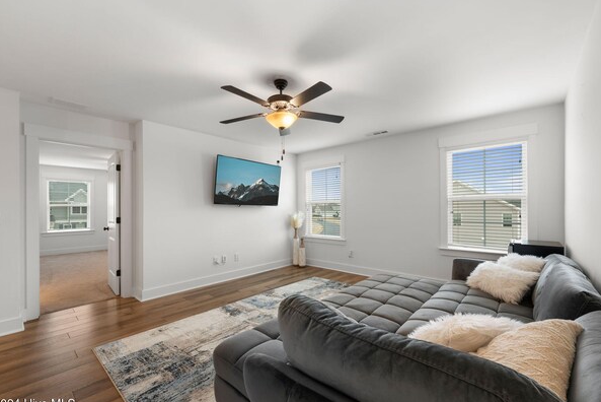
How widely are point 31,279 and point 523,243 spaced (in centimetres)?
557

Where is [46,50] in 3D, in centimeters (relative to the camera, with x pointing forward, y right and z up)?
(221, -197, 117)

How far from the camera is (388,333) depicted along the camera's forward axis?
2.84 ft

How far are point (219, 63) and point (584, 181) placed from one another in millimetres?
3062

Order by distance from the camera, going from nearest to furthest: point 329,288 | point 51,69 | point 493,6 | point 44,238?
1. point 493,6
2. point 51,69
3. point 329,288
4. point 44,238

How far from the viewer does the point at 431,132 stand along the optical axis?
4188mm

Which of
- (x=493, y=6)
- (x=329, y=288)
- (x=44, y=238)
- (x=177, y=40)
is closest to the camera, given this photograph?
(x=493, y=6)

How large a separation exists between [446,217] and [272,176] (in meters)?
3.08

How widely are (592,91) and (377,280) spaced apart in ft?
7.03

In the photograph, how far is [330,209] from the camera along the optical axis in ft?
18.4

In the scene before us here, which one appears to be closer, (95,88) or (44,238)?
(95,88)

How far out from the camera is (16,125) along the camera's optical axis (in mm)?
2998

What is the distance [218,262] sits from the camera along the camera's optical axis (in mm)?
4617

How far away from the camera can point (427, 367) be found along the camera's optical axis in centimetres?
69

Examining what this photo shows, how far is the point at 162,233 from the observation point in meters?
3.99

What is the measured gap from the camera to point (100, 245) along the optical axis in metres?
8.30

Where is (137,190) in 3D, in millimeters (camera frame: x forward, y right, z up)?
(3953, -2304, 146)

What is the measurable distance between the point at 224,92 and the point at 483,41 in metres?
2.35

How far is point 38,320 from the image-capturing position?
3160mm

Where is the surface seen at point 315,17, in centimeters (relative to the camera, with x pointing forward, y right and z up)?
(181, 10, 119)

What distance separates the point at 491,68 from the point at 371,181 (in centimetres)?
261

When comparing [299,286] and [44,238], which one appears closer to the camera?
[299,286]

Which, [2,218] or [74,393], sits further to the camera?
[2,218]
